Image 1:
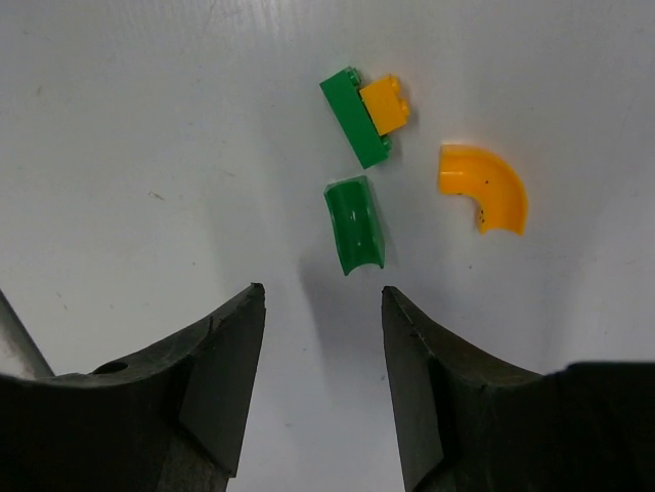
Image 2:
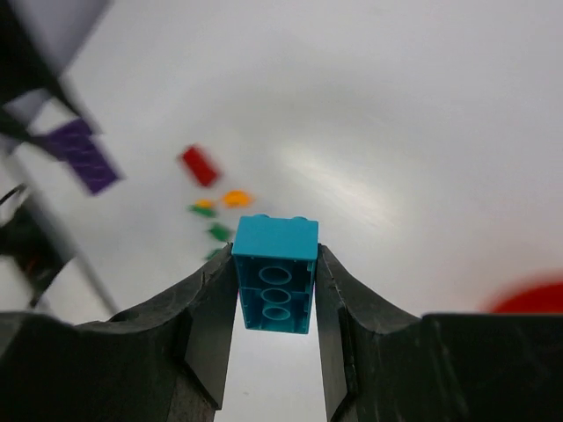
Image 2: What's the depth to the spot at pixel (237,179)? 48.7 cm.
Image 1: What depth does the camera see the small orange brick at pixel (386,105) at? 12.8 cm.
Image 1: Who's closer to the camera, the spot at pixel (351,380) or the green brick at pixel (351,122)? The green brick at pixel (351,122).
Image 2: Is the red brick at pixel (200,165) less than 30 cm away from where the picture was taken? Nope.
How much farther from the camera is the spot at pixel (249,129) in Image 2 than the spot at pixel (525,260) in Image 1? 33.9 cm.
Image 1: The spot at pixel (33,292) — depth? 20.8 cm.
